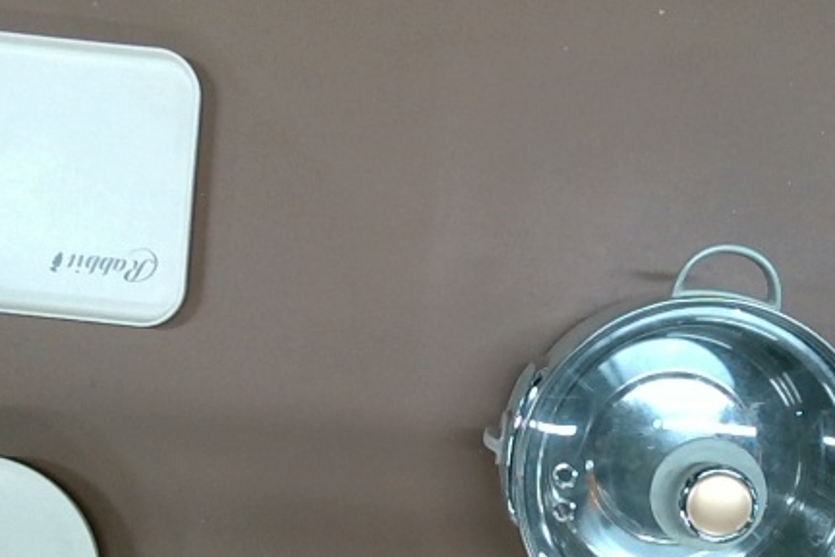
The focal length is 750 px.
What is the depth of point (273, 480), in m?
0.617
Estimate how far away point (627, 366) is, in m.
0.566
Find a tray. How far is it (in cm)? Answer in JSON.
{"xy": [49, 146], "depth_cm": 59.8}
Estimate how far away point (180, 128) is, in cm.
59.5
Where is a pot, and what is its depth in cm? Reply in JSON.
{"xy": [692, 457], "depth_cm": 44.2}
